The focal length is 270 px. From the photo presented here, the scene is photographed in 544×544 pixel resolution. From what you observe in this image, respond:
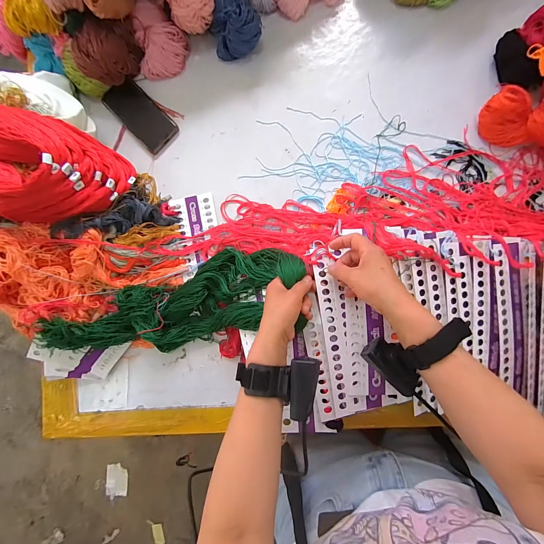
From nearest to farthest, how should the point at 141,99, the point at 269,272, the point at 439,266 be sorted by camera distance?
1. the point at 439,266
2. the point at 269,272
3. the point at 141,99

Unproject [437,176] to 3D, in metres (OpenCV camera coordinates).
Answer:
(0.294, -0.170, 0.473)

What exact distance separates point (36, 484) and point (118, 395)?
133.4cm

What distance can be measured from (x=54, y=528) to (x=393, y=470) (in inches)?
68.93

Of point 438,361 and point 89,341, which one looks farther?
point 89,341

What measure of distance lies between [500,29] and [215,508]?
0.84 meters

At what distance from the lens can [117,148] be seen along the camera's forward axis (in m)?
0.55

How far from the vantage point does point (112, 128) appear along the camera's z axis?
593mm

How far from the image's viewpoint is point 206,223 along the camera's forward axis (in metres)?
0.53

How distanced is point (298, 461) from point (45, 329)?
0.50m

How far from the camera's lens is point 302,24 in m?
0.52

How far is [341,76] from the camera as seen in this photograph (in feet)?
1.66

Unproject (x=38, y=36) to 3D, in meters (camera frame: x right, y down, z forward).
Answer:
(-0.444, -0.448, 0.529)

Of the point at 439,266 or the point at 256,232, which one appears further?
the point at 256,232

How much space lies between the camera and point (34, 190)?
1.370 feet

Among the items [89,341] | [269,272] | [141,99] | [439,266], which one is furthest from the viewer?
[141,99]

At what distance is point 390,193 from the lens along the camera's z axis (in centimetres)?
47.7

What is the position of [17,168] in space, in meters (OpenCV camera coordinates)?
(-0.411, -0.169, 0.456)

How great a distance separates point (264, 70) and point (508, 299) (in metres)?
0.57

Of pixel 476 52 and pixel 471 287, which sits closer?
pixel 471 287

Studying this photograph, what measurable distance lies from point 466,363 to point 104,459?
5.076ft

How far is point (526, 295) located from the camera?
1.214 ft

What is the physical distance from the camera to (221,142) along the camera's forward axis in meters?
0.54
